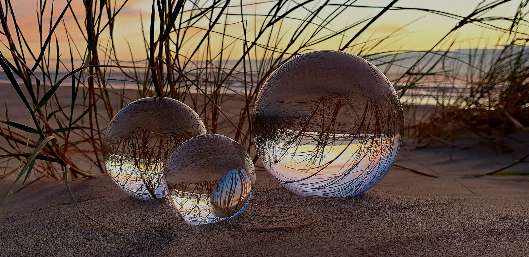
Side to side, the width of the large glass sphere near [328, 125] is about 10.0 centimetres.
